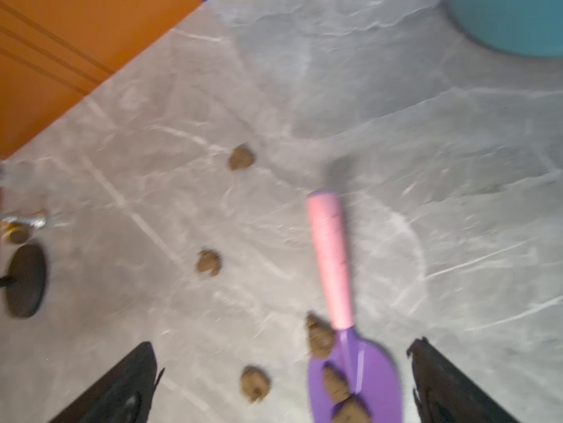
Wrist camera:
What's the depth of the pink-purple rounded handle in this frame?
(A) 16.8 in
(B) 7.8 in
(B) 7.8 in
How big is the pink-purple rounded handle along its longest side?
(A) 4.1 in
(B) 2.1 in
(A) 4.1 in
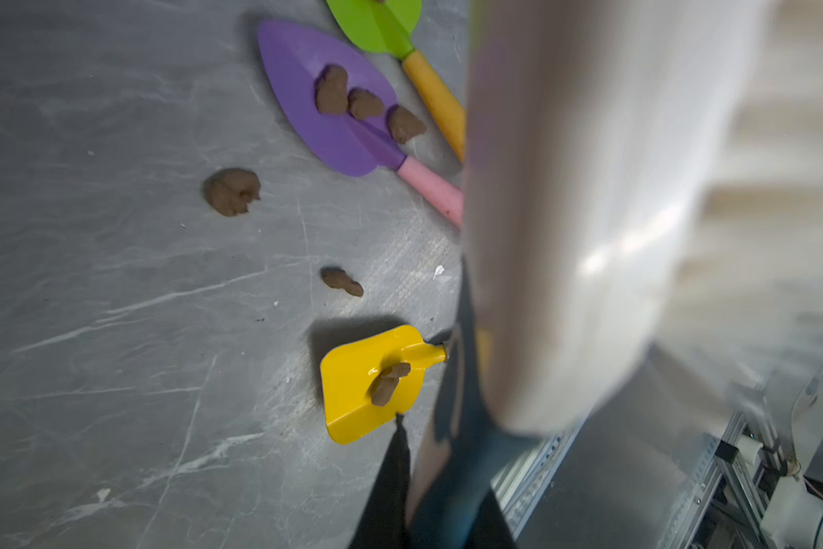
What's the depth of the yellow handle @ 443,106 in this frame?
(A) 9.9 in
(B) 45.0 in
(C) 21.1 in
(A) 9.9 in
